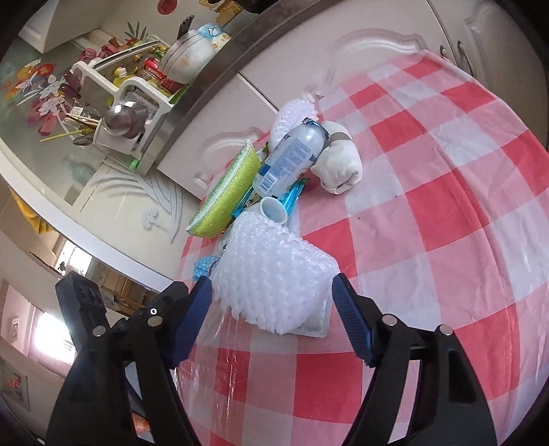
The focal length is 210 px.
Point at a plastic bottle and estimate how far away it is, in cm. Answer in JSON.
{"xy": [298, 151], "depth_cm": 19.1}
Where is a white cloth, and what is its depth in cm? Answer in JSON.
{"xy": [338, 167], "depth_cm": 17.6}
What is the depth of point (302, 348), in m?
0.145
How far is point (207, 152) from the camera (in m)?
0.508
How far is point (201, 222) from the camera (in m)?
0.220
